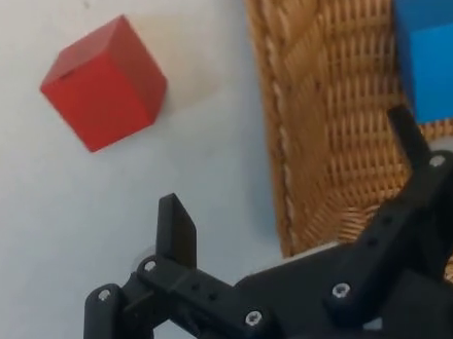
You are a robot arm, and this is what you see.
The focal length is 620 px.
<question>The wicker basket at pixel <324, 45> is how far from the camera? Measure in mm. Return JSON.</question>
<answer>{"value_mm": 357}</answer>
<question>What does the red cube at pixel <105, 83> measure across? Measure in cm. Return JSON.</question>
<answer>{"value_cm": 6.6}</answer>
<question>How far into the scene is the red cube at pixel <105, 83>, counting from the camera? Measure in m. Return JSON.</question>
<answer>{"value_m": 0.347}</answer>
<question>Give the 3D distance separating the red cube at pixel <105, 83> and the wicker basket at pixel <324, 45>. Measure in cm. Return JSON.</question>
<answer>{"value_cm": 12.6}</answer>
